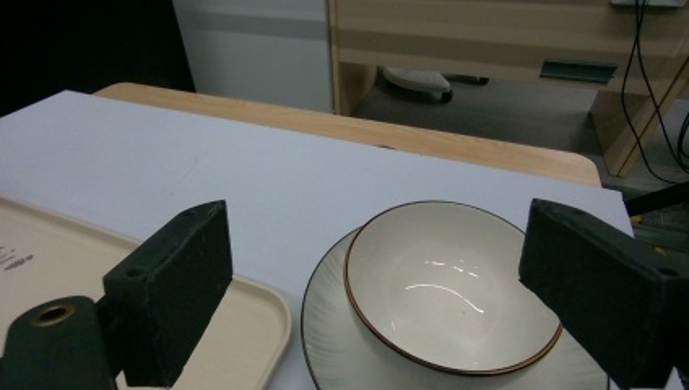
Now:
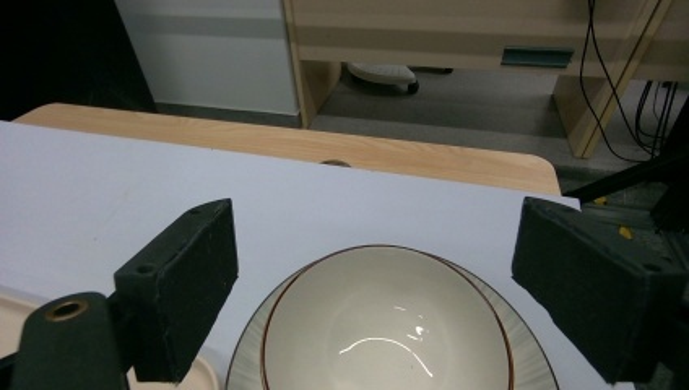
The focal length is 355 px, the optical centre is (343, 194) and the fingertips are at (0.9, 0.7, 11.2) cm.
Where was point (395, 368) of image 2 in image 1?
[448, 311]
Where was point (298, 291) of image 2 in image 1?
[368, 236]
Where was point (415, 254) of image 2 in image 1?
[471, 210]
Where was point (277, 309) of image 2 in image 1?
[353, 247]
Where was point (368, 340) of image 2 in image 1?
[424, 286]
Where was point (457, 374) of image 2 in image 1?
[507, 319]
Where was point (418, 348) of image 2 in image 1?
[470, 296]
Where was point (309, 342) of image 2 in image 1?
[375, 281]
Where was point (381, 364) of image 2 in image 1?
[435, 307]
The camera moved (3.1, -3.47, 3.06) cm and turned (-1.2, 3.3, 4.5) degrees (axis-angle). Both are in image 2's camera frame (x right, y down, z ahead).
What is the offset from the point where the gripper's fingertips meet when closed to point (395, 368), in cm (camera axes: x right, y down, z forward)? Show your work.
In image 1: (448, 311)
Lens distortion: small
Without the rotation = (448, 311) rotated by (1.2, -3.3, -4.5) degrees = (434, 293)
Shift in y = 293 − 368 = -75 px
Pixels from centre = 293 − 194 = 99 px
Depth = (focal length × move down − pixels from centre × move ahead) ÷ shift = (355 × (-3.47) − 99 × 3.06) ÷ (-75) = (-1231.85 − 302.94) ÷ (-75) = -1534.79 ÷ (-75) = 20.5 cm
Right of the camera = (x − centre x) × depth ÷ focal length = (395 − 343) × 20.5 ÷ 355 = 3.0 cm
Down from the camera = (y − centre y) × depth ÷ focal length = (368 − 194) × 20.5 ÷ 355 = 10.0 cm
Offset = (right, down, depth) − fingertips = (3.0, 10.0, 20.5) − (0.9, 0.7, 11.2) = (2.1, 9.3, 9.3) cm
Between the fingers? no
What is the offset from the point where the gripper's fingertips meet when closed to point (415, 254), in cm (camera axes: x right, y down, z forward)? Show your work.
In image 1: (471, 210)
Lens distortion: small
Without the rotation = (471, 210) rotated by (1.2, -3.3, -4.5) degrees = (449, 193)
Shift in y = 193 − 254 = -61 px
Pixels from centre = 193 − 194 = -1 px
Depth = (focal length × move down − pixels from centre × move ahead) ÷ shift = (355 × (-3.47) − (-1) × 3.06) ÷ (-61) = (-1231.85 − (-3.06)) ÷ (-61) = -1228.79 ÷ (-61) = 20.1 cm
Right of the camera = (x − centre x) × depth ÷ focal length = (415 − 343) × 20.1 ÷ 355 = 4.1 cm
Down from the camera = (y − centre y) × depth ÷ focal length = (254 − 194) × 20.1 ÷ 355 = 3.4 cm
Offset = (right, down, depth) − fingertips = (4.1, 3.4, 20.1) − (0.9, 0.7, 11.2) = (3.2, 2.7, 8.9) cm
Between the fingers? no
